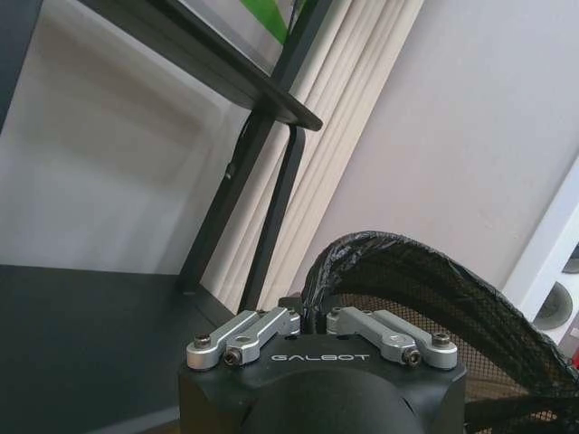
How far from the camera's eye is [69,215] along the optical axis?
29.17 inches

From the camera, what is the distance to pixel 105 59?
667 mm

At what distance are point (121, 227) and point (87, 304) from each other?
23.5cm

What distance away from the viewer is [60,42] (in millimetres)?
605

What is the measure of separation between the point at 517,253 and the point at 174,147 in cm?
93.1

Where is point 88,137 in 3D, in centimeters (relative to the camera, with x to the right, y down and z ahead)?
(-39.9, -16.8, 70.4)

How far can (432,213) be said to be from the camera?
1077 mm

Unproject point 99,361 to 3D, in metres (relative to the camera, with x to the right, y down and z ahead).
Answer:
(-0.289, 0.210, 0.538)

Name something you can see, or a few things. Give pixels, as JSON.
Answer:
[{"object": "mesh wall", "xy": [426, 288]}]

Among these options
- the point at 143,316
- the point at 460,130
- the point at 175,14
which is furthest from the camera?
the point at 460,130

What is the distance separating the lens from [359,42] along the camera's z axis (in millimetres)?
981

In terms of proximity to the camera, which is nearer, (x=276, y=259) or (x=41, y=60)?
(x=41, y=60)

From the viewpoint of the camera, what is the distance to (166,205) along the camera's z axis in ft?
3.002

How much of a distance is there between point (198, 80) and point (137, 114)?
0.165 m

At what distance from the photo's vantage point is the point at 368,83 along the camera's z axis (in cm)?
109.3

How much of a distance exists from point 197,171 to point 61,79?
1.226ft

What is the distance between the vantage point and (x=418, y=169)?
44.00 inches
